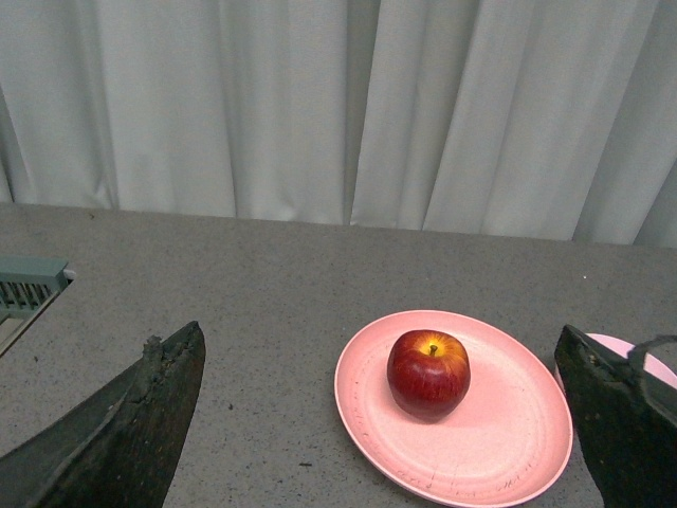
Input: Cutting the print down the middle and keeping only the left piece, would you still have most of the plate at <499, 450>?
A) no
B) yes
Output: A
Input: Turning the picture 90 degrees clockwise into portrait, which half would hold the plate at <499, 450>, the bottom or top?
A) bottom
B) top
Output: A
